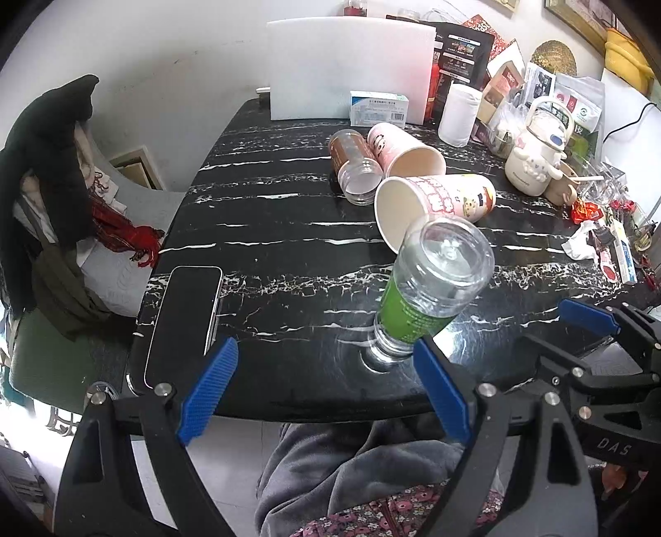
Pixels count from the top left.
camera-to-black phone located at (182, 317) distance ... 235mm
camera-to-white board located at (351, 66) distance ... 412mm
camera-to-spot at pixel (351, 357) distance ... 223mm
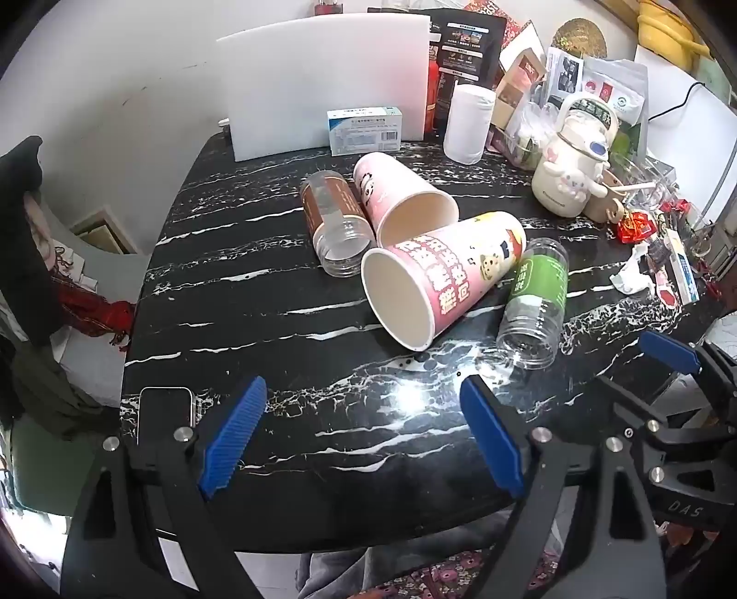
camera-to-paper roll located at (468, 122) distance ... 368mm
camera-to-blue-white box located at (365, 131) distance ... 408mm
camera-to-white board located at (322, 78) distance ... 361mm
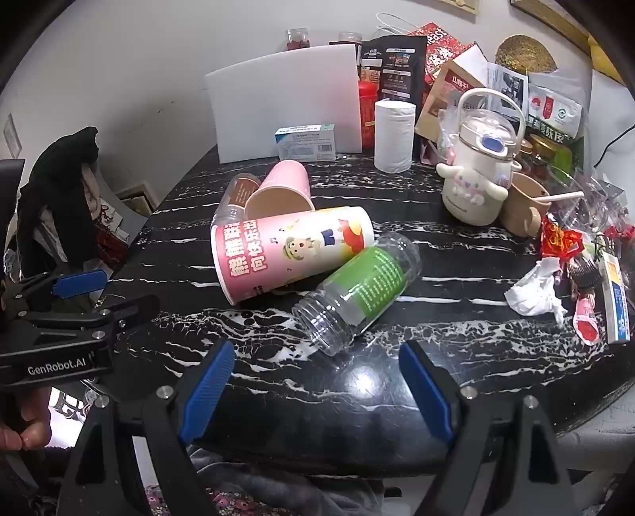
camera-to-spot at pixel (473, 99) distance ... 321mm
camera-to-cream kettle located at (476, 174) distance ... 235mm
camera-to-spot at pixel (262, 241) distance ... 225mm
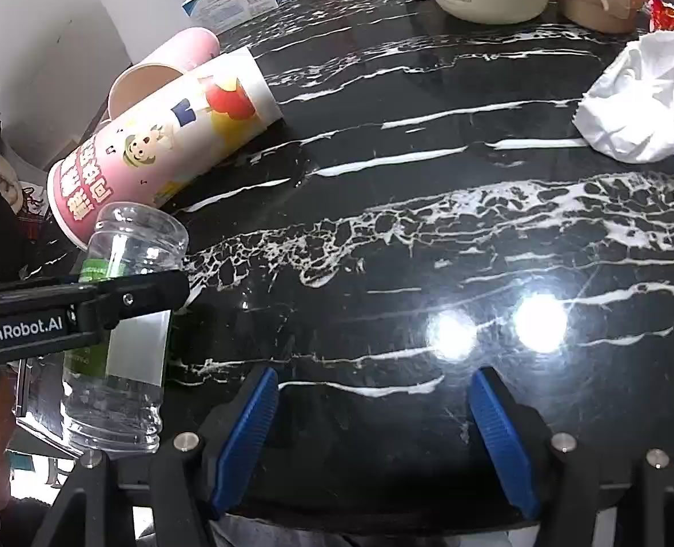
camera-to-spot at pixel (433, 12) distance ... 240mm
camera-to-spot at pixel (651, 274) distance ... 108mm
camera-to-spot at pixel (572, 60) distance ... 169mm
